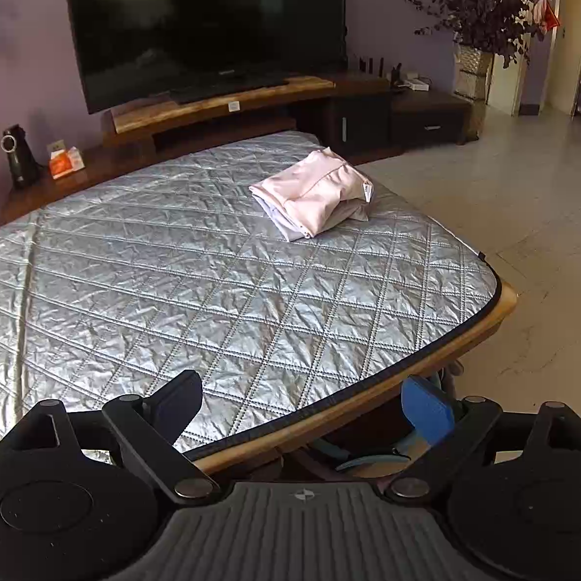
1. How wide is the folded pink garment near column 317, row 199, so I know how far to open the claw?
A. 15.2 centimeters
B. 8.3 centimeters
A. 15.2 centimeters
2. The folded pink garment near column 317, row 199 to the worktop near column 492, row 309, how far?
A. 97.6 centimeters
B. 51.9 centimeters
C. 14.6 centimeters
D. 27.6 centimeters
D. 27.6 centimeters
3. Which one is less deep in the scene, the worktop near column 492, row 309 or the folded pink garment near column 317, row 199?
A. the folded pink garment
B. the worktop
B. the worktop
